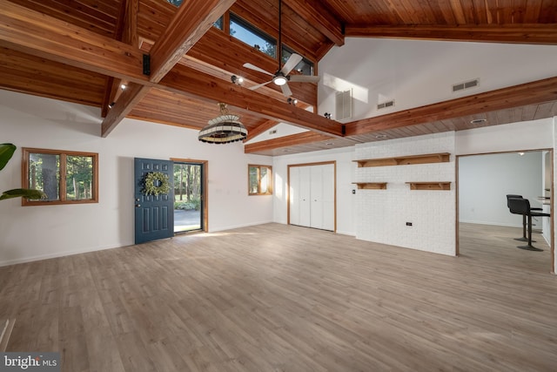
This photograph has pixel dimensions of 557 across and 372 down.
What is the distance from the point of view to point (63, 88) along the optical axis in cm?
461

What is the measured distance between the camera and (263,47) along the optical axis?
5309 mm

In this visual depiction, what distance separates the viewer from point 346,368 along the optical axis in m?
1.79

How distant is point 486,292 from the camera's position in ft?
10.0

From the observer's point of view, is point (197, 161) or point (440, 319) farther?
point (197, 161)

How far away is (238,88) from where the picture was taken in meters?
3.22

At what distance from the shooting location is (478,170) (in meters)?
7.91

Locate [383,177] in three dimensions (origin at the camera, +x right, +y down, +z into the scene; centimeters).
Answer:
(265, -22, 569)

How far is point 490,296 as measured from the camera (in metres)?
2.93

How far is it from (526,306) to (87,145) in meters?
7.93

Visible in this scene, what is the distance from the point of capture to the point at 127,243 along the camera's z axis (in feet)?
17.9

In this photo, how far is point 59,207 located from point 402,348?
631 centimetres

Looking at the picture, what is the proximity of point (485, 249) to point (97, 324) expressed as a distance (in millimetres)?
6954

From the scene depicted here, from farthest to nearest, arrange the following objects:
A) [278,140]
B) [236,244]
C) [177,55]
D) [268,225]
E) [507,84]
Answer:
[268,225] > [278,140] > [236,244] > [507,84] > [177,55]

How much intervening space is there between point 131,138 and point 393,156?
6462 mm

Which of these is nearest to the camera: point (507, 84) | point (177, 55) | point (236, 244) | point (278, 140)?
point (177, 55)

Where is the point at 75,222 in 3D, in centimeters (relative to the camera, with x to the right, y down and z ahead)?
(-435, 78, 482)

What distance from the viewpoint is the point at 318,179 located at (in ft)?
24.2

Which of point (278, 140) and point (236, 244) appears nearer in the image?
point (236, 244)

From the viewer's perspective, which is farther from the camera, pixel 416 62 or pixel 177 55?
pixel 416 62

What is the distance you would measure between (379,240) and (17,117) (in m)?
8.10

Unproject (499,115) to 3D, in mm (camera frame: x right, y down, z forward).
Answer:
(3692, -1175, 3758)

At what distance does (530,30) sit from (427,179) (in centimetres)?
277
